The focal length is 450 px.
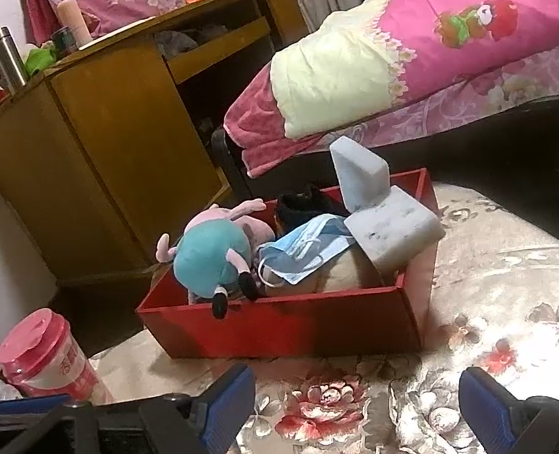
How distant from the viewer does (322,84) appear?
577 mm

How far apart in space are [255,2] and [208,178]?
76.6 centimetres

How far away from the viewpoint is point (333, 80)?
568 mm

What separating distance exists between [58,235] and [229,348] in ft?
2.820

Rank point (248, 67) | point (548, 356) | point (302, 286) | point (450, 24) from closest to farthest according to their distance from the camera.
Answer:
point (548, 356) < point (302, 286) < point (450, 24) < point (248, 67)

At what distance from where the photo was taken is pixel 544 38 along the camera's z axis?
440 millimetres

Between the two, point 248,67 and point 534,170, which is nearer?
point 534,170

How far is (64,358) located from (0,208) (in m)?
0.964

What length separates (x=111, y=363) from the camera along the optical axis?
50.3 centimetres

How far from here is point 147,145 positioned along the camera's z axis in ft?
3.360

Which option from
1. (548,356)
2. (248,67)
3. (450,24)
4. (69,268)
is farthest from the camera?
(248,67)

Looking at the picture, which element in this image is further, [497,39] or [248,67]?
[248,67]

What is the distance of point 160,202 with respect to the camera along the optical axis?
1048 millimetres

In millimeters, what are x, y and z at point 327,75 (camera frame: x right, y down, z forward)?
(58, -200, 574)

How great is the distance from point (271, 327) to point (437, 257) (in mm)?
178

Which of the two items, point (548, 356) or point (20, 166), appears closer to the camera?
point (548, 356)

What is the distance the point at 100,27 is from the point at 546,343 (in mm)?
1412

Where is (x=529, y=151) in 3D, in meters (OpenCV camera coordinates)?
(0.324, -0.106, 0.530)

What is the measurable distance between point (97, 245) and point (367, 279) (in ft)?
2.763

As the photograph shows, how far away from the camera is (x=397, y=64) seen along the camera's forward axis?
0.522 m

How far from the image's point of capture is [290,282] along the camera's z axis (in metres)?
0.357

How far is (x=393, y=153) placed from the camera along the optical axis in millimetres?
595

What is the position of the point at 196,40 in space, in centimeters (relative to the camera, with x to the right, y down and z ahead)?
(-26.7, -56.5, 128.7)
